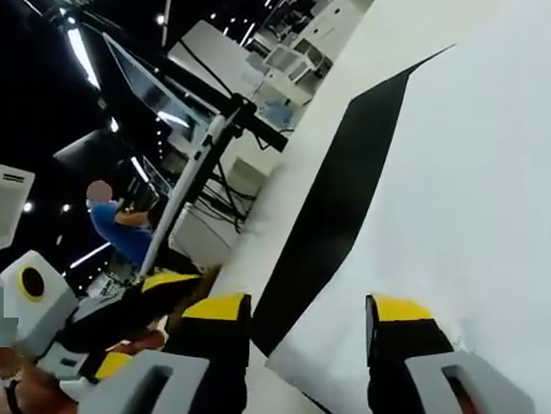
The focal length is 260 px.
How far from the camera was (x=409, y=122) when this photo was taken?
19.0 cm

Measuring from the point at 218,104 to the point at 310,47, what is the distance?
8.698ft

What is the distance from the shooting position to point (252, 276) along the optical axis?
0.31m

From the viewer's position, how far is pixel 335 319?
155 mm

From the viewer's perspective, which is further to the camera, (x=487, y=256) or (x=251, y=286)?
(x=251, y=286)

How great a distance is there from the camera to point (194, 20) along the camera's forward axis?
385.1 cm

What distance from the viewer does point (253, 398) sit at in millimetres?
178

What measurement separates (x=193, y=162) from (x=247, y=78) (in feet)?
13.70

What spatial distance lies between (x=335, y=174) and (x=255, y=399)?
0.23 meters

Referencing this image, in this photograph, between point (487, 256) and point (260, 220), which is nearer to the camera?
point (487, 256)

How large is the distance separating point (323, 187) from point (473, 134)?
0.550ft

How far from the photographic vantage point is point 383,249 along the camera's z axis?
0.15 metres

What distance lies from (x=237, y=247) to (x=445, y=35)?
0.42 metres

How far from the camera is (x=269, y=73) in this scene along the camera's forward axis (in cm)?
309.2

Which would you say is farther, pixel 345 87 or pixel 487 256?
pixel 345 87

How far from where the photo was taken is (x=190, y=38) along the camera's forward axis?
12.538 ft

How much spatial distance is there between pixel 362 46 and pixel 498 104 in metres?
0.41

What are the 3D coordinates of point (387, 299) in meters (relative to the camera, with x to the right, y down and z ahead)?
(0.046, 0.041, 0.099)

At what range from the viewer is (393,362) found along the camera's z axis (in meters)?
0.06

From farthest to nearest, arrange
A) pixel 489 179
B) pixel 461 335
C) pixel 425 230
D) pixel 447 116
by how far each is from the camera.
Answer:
1. pixel 447 116
2. pixel 425 230
3. pixel 489 179
4. pixel 461 335

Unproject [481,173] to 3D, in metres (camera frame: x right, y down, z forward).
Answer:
(0.110, -0.016, 0.107)

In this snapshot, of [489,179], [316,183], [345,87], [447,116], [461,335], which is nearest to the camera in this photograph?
[461,335]

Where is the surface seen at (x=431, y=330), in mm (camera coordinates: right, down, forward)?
(54, 46, 74)
